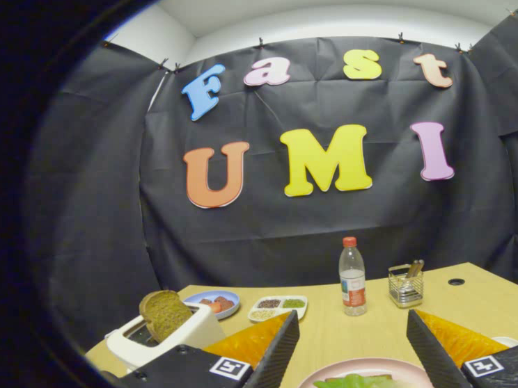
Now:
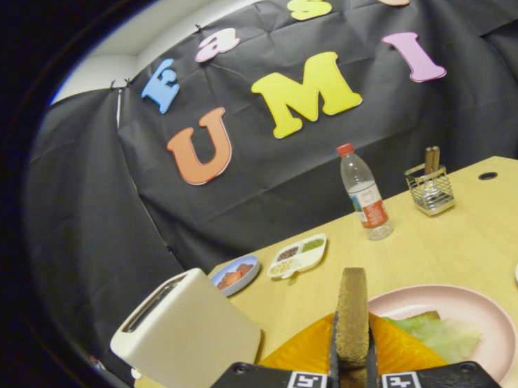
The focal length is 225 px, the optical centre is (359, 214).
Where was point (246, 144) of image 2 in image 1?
[257, 189]
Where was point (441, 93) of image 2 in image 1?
[442, 192]
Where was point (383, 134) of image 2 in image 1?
[379, 219]
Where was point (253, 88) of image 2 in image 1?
[281, 137]
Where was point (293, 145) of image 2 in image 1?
[298, 207]
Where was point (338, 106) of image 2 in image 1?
[349, 184]
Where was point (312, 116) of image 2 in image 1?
[324, 186]
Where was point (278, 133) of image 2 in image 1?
[288, 190]
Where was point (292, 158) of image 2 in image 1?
[292, 219]
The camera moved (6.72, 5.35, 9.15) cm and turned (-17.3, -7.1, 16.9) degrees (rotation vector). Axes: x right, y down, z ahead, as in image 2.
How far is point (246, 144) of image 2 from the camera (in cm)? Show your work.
Match in image 1: (257, 189)
Lens distortion: too large to triangulate
Depth ~ 73.4 cm
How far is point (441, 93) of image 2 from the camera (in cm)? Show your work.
Match in image 1: (442, 192)
Lens distortion: too large to triangulate
Depth ~ 71.4 cm
